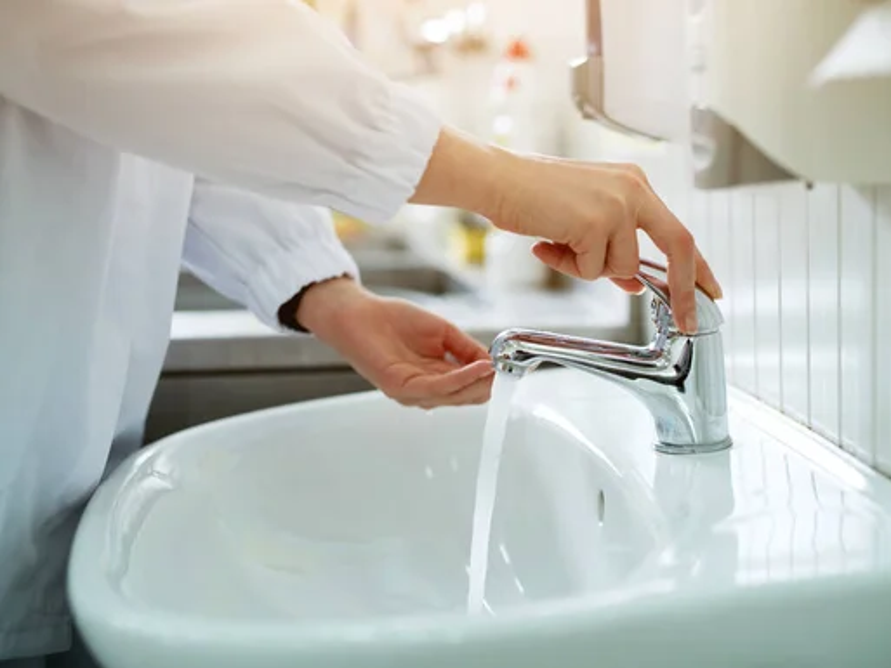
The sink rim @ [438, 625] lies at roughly 0.930 m from the camera.
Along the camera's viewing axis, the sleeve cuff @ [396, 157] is 1.050 m out.
